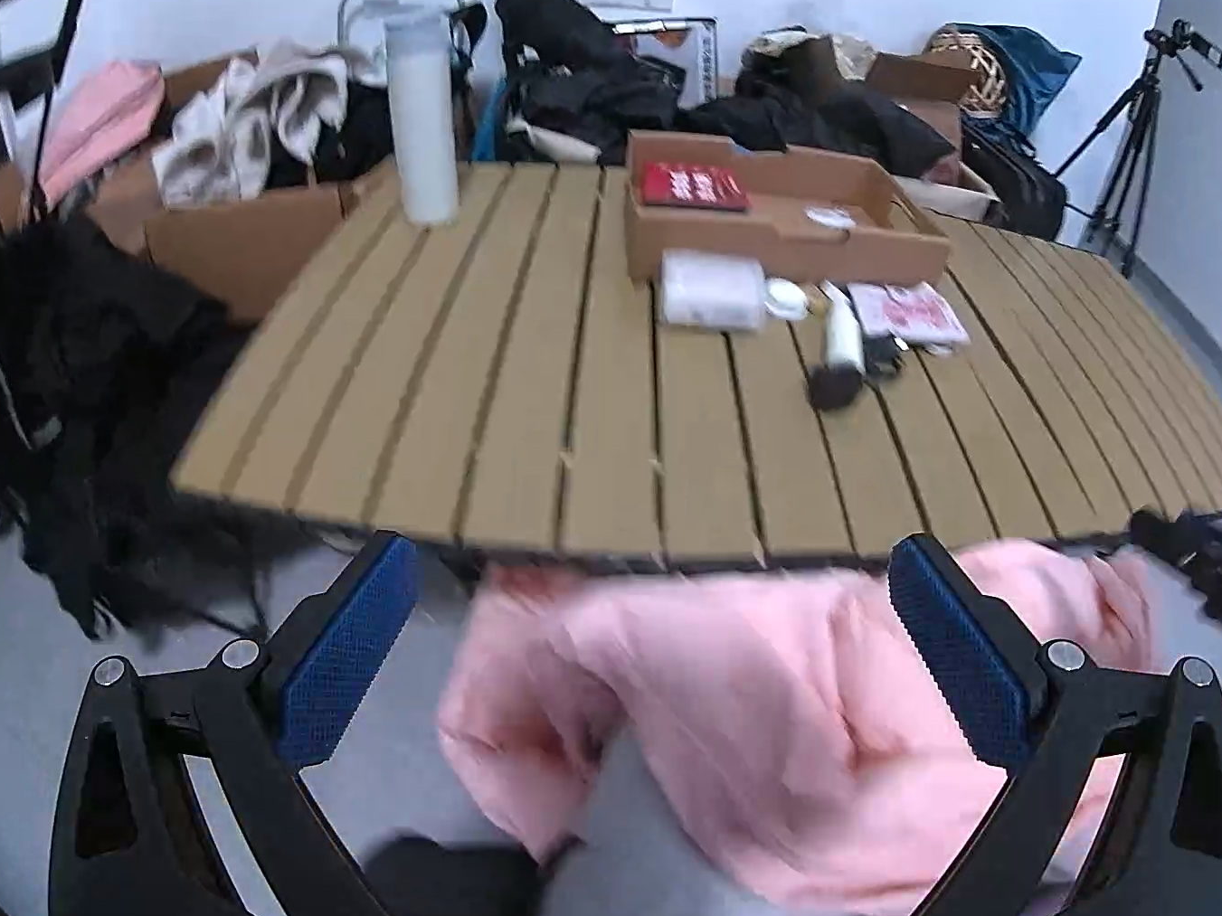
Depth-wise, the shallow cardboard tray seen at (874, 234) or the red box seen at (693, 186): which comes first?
shallow cardboard tray

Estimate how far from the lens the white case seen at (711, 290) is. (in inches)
16.4

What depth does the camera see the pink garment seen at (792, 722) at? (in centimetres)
19.2

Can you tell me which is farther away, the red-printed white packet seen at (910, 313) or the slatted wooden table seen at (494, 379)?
red-printed white packet

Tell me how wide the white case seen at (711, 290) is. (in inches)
3.3

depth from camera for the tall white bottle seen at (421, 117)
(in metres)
0.448

